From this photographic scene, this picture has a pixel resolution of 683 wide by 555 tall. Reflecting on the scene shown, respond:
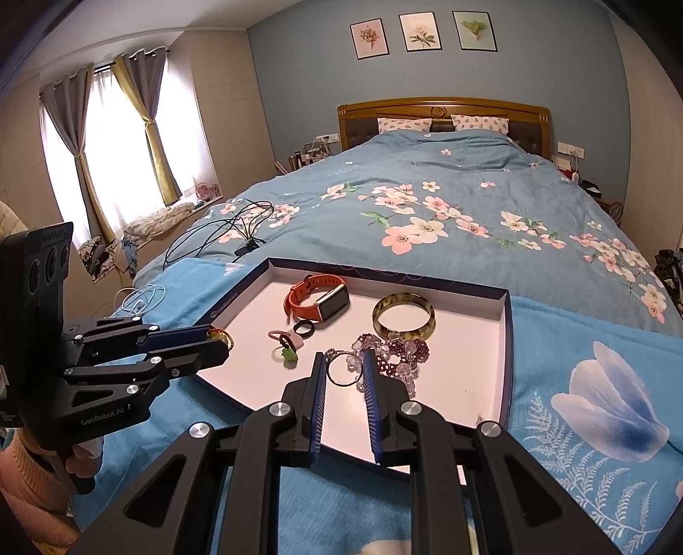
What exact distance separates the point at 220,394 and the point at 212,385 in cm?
1.2

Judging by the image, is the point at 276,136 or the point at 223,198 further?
the point at 276,136

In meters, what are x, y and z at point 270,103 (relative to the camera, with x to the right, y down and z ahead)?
(-0.785, -2.091, 2.214)

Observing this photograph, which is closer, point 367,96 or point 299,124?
point 367,96

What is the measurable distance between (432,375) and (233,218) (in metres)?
0.960

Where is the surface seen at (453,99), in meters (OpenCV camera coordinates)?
(0.849, -1.507, 1.464)

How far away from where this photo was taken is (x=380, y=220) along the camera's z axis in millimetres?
555

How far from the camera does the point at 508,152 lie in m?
1.208

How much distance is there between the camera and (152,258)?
1.716 meters

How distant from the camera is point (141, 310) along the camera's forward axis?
0.359m

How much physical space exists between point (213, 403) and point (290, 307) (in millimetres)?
132

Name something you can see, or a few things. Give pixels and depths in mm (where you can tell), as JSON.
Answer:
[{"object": "orange smartwatch", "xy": [318, 296]}, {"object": "shallow dark-rimmed tray", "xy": [507, 337], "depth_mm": 190}, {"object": "purple bead bracelet", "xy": [406, 348]}, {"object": "horn-coloured bangle", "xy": [404, 316]}, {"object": "silver ring", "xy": [342, 369]}, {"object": "black ring", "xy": [304, 329]}]

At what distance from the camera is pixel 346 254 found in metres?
0.504

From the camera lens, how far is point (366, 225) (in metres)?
0.543

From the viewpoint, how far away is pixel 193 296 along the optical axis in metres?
0.357

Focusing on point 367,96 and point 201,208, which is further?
point 201,208

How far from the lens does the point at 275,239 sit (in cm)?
63.1

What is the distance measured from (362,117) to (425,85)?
62.8 cm
